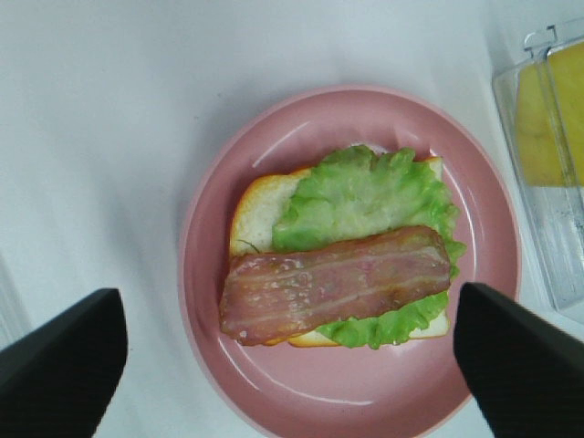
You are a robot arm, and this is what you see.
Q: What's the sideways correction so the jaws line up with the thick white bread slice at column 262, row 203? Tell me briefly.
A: About 13 mm to the left.
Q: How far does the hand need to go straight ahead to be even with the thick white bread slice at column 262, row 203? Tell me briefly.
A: 129 mm more.
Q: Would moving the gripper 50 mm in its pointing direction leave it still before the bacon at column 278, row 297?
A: Yep
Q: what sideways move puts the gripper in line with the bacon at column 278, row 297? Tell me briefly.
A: Should be 5 mm to the left.
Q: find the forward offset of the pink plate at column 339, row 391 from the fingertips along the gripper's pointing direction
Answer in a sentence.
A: The pink plate at column 339, row 391 is 118 mm ahead.
